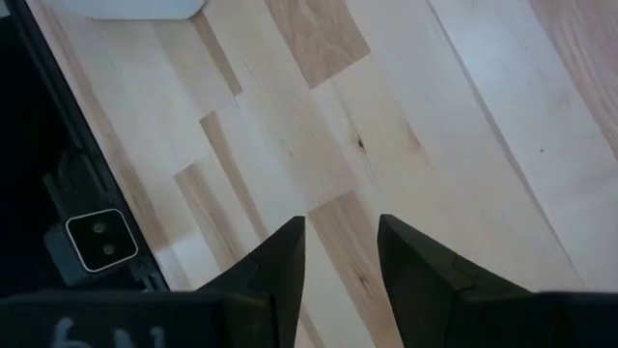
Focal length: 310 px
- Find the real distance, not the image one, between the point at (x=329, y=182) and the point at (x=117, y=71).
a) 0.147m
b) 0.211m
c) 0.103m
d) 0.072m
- b) 0.211m
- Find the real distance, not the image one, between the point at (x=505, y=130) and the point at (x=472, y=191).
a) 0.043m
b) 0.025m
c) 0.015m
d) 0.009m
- a) 0.043m
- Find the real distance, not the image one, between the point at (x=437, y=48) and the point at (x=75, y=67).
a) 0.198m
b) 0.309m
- b) 0.309m
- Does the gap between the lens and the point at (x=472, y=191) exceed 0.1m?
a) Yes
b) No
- a) Yes
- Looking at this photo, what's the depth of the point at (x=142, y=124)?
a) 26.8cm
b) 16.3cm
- a) 26.8cm
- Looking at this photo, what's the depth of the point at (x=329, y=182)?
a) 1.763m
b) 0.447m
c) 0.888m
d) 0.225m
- d) 0.225m
